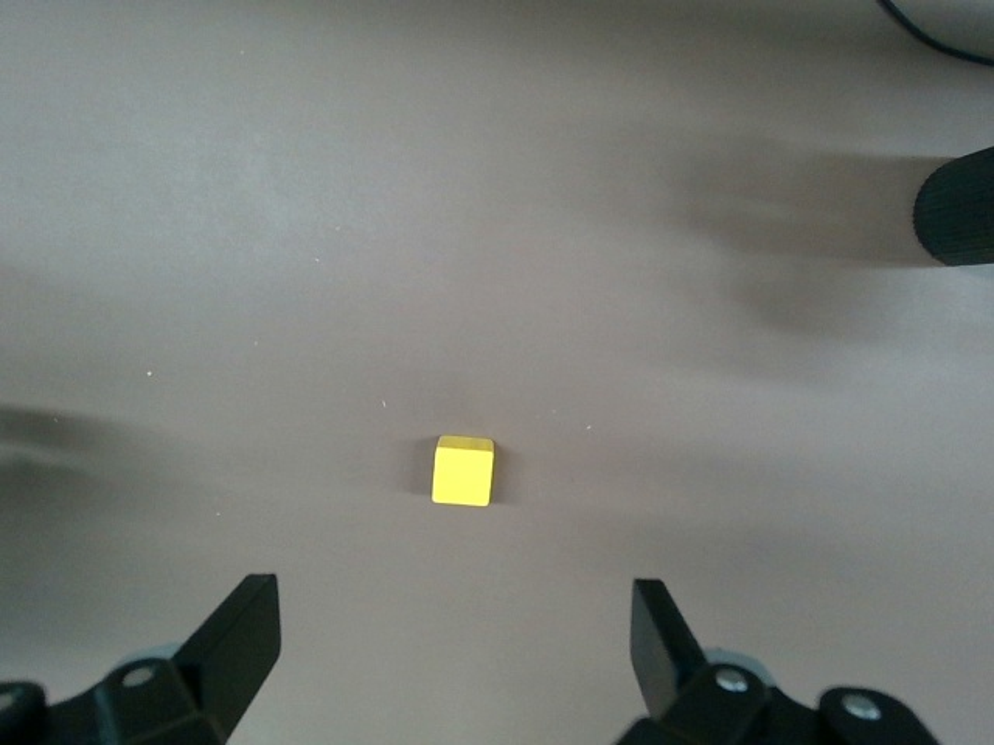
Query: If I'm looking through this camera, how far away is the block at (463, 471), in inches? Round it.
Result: The depth is 20 inches.
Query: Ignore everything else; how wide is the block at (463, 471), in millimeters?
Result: Somewhere near 52 millimeters.
